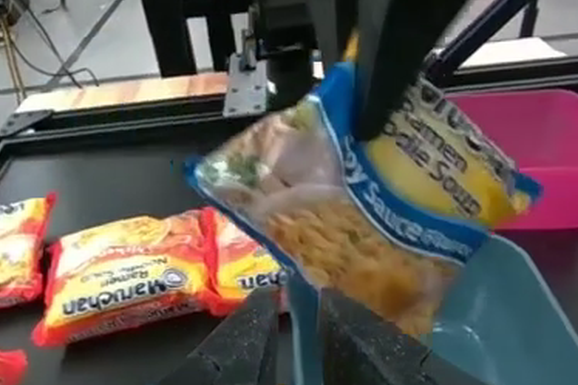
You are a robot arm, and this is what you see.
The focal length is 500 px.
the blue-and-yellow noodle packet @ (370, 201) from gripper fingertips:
0.084 meters
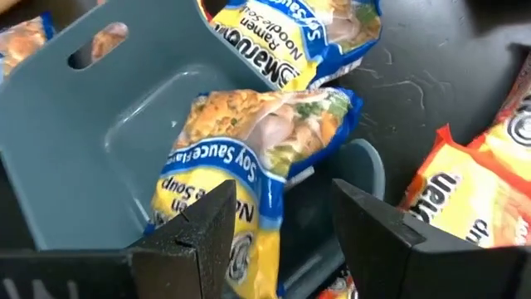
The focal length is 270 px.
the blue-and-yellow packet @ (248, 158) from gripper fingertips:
0.032 meters
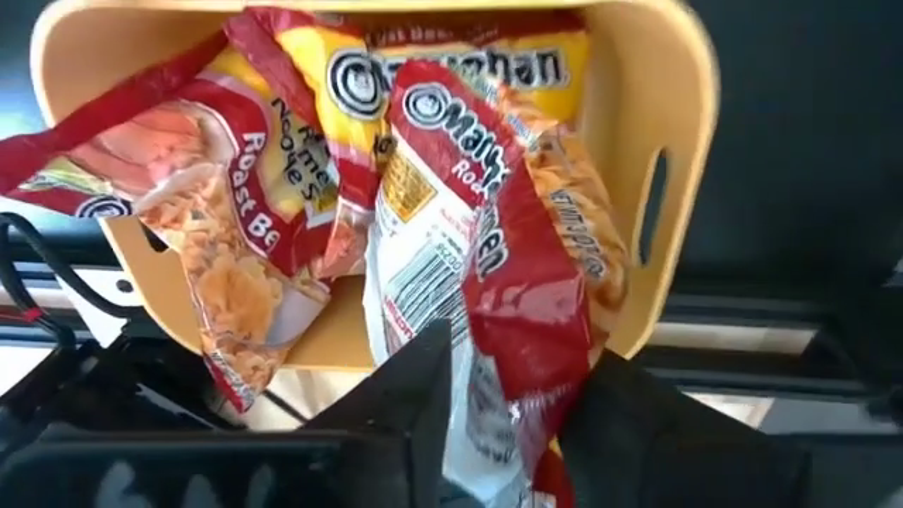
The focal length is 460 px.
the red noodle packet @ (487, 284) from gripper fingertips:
0.036 meters
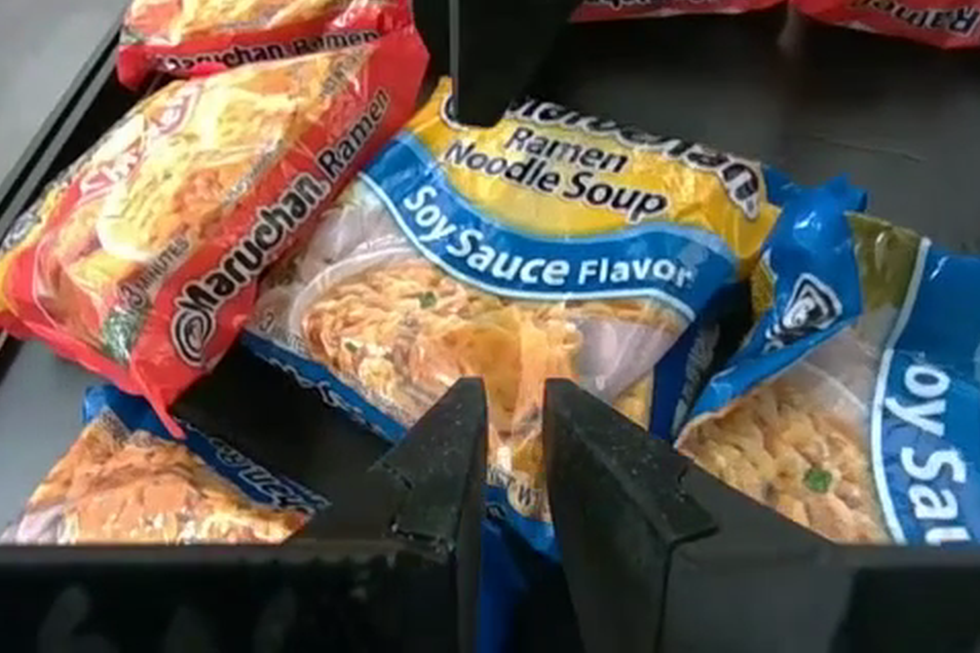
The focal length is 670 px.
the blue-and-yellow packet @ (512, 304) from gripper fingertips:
0.043 meters
